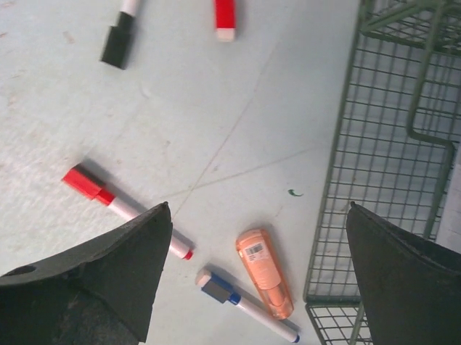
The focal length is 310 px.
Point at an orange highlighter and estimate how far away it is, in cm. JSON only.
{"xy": [253, 243], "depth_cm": 23.9}
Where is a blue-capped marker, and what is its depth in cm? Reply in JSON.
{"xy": [217, 288], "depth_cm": 24.5}
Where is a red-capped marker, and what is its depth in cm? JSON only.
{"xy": [80, 179], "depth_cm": 20.7}
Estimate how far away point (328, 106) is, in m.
0.237
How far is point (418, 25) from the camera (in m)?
0.230
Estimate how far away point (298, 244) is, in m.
0.261
